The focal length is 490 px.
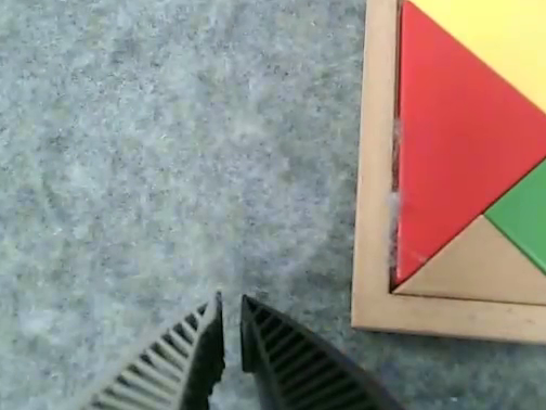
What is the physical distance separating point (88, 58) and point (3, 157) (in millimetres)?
44

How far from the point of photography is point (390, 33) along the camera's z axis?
154 millimetres

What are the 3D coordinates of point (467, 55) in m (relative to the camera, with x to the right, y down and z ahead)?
(0.058, -0.045, 0.149)

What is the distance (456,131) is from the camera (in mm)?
144

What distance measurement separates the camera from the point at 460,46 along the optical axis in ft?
0.492

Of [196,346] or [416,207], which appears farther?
[416,207]

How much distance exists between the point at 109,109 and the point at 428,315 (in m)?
0.118

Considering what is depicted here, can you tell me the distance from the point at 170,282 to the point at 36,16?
0.109 m

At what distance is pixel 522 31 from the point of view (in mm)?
149

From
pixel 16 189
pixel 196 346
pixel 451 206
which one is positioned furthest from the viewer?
pixel 16 189

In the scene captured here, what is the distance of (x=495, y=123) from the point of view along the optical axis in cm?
14.3

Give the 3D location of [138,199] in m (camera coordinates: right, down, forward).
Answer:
(-0.043, -0.002, 0.154)

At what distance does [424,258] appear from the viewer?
136 mm

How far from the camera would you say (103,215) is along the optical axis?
0.506 ft

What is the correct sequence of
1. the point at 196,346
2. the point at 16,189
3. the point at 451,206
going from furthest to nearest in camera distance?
1. the point at 16,189
2. the point at 451,206
3. the point at 196,346

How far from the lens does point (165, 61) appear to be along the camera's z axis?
164mm

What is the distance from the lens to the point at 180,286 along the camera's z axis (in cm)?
14.7

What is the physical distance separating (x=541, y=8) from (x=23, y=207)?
0.563ft

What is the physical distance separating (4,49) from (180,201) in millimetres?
87

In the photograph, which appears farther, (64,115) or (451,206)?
(64,115)

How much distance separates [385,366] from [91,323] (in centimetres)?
8.8

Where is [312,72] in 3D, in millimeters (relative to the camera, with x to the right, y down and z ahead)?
(12, -42, 156)

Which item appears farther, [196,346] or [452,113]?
[452,113]
